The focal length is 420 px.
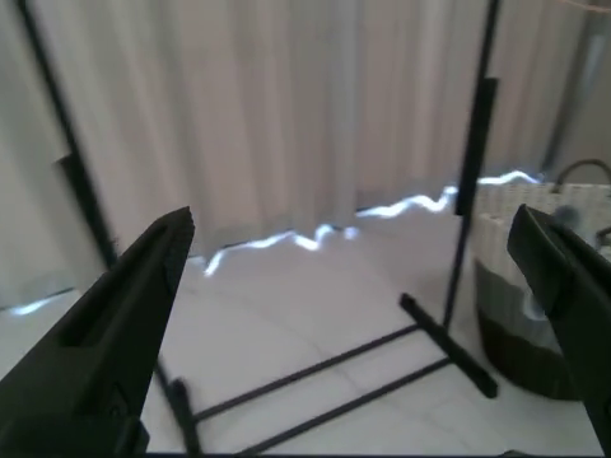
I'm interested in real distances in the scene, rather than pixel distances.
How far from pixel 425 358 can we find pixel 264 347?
47.1 centimetres

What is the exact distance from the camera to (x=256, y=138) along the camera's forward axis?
1.41m

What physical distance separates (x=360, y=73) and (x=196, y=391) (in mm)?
1127

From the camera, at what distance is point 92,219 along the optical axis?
57.8 centimetres

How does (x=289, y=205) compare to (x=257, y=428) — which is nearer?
(x=257, y=428)

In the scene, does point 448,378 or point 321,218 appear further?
point 321,218

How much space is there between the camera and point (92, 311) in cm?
14.8

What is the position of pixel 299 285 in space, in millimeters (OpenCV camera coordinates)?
(-17, 199, 1448)

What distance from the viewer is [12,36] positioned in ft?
3.34

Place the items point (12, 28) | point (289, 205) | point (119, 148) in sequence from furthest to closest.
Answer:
1. point (289, 205)
2. point (119, 148)
3. point (12, 28)

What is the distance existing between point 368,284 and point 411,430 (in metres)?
0.53

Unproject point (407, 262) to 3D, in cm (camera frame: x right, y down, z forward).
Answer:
(38.3, 12.6, 152.2)

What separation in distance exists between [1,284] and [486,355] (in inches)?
58.70

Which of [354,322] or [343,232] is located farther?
[343,232]

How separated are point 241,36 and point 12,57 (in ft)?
1.93

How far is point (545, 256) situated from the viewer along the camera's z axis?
18.4 centimetres

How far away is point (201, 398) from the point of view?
110.2 cm

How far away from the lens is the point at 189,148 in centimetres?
132.8

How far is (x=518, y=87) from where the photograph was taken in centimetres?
167.2

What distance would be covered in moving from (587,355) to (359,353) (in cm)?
108.4

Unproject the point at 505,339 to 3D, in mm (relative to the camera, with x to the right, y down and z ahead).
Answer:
(509, 280, 1023)

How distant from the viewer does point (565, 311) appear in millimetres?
168

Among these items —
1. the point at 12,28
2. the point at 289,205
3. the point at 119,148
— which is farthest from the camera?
the point at 289,205
